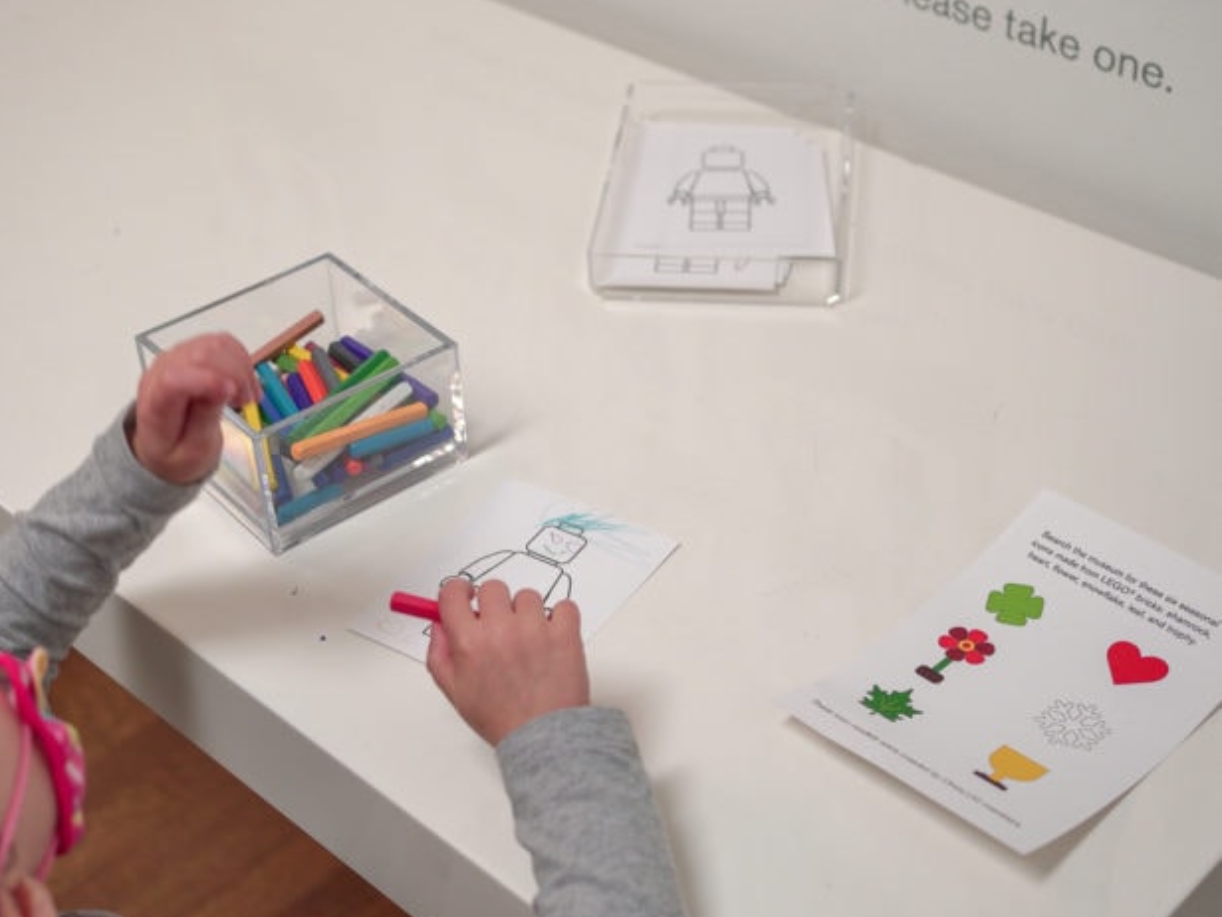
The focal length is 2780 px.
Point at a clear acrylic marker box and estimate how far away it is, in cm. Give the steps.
Location: (326, 397)
Opposite edges: (290, 272), (356, 513)
Span in pixels = √((356 − 290)² + (513 − 272)²) = 250 px
Physical span ≈ 12.7 cm
Depth = focal length × physical span ÷ span in pixels = 2780 × 12.7 ÷ 250 = 141.2 cm
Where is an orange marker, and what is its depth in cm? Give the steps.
Location: (356, 431)
Opposite edges: (290, 453), (427, 405)
Span in pixels = √((427 − 290)² + (453 − 405)²) = 145 px
Physical span ≈ 7.2 cm
Depth = focal length × physical span ÷ span in pixels = 2780 × 7.2 ÷ 145 = 138.0 cm
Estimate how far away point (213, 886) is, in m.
1.936
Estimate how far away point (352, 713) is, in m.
1.288
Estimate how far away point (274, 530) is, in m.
1.382
